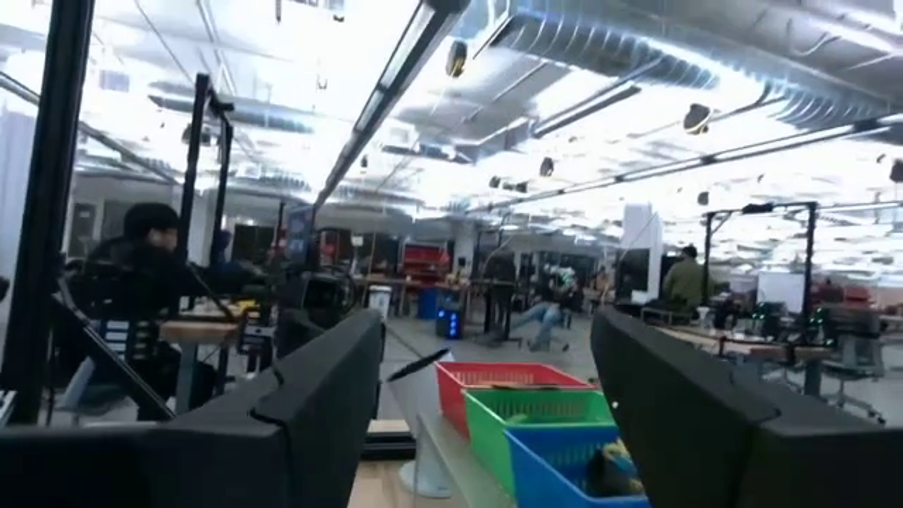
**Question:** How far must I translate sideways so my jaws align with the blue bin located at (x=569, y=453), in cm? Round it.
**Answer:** Right by 8cm.

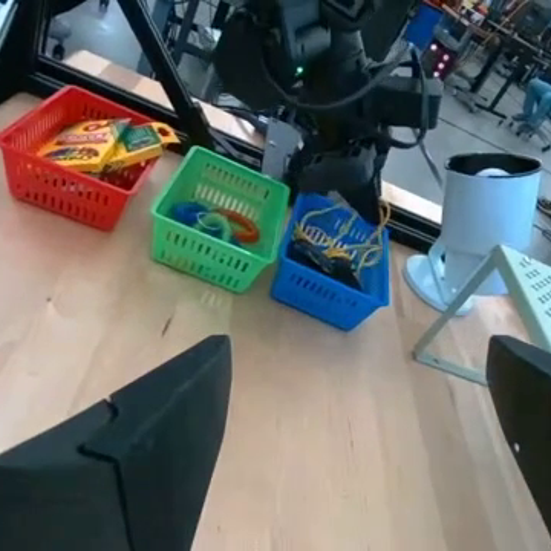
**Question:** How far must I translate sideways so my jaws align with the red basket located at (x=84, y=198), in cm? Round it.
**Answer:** Left by 21cm.

